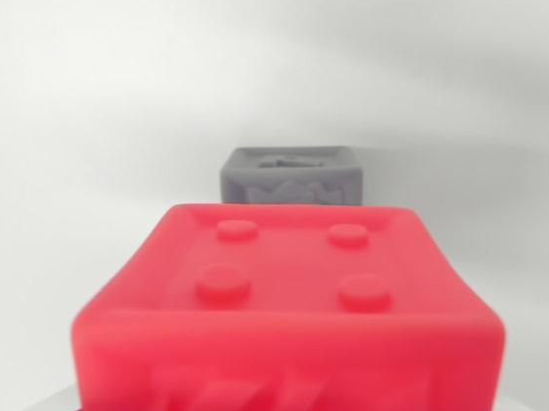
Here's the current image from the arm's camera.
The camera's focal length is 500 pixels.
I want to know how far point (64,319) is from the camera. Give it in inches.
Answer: about 10.5 in
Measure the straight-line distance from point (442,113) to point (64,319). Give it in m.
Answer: about 0.217 m
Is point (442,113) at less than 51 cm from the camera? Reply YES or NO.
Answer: YES
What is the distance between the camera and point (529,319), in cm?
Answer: about 25.4 cm
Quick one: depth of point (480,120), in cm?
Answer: about 22.9 cm
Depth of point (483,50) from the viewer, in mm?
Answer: about 221 mm
